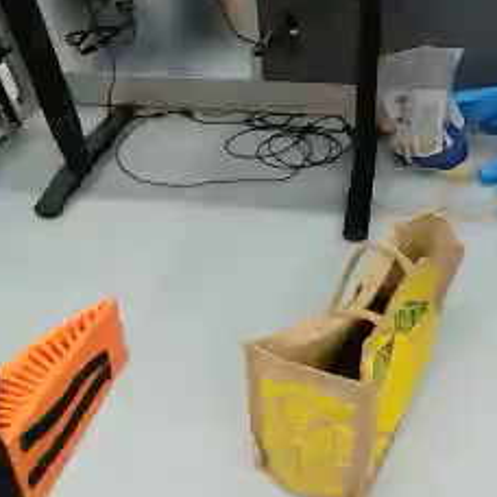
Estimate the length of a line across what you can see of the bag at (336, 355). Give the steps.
True span ≈ 46.5 cm
Opposite edges: (281, 483), (386, 239)
Span in the image = √((386 − 281)² + (483 − 239)²) = 266 px
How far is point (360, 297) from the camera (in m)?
0.905
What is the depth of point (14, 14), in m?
1.225
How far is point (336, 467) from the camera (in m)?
0.834
